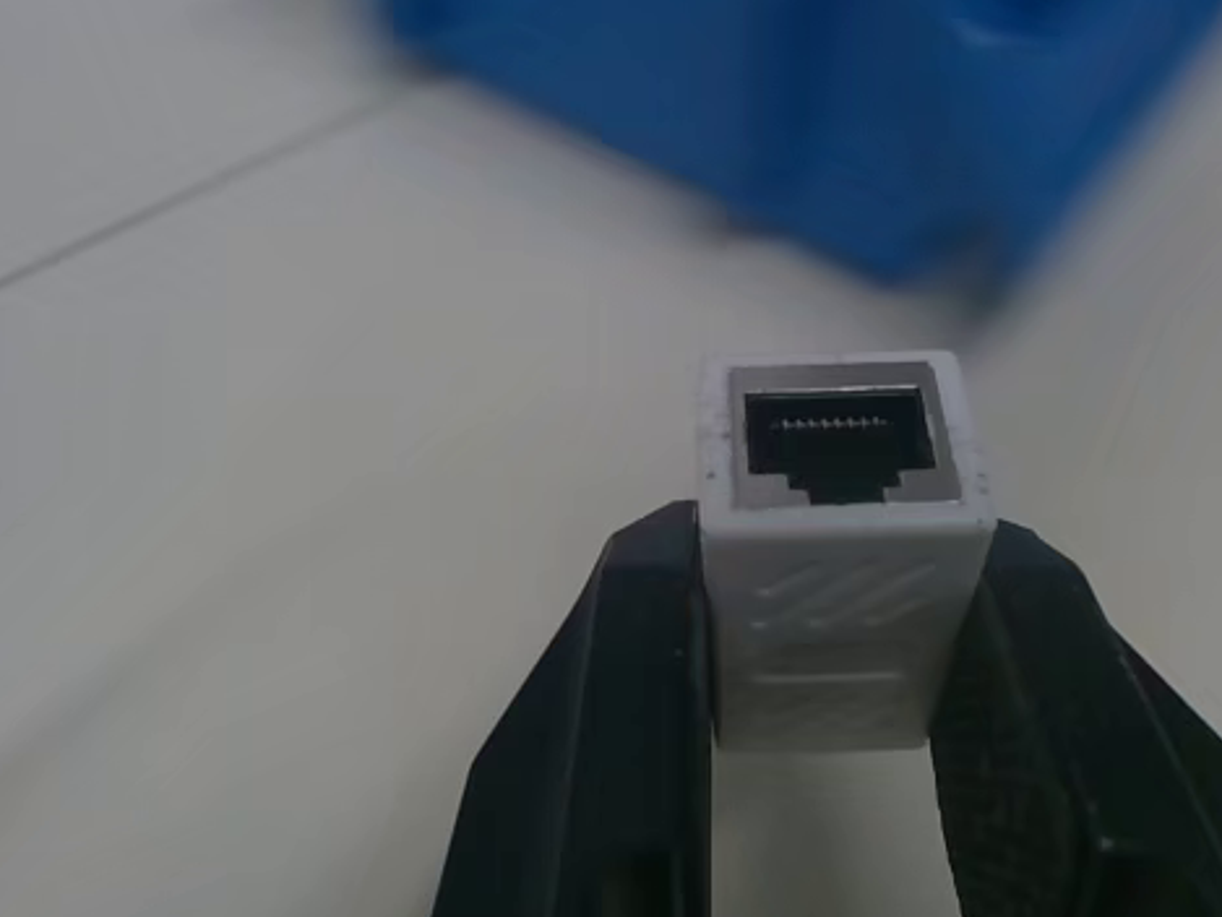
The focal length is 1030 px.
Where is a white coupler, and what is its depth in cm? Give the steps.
Pixel: (840, 527)
Edge pixels: (702, 550), (986, 550)
Span in the image = 986 - 702 = 284 px
Actual span ~ 2.0 cm
Distance = focal length * actual span / span in the image = 1030 * 2.0 / 284 = 7.3 cm
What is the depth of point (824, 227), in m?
0.184
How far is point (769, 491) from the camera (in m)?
0.075
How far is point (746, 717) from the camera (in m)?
0.089
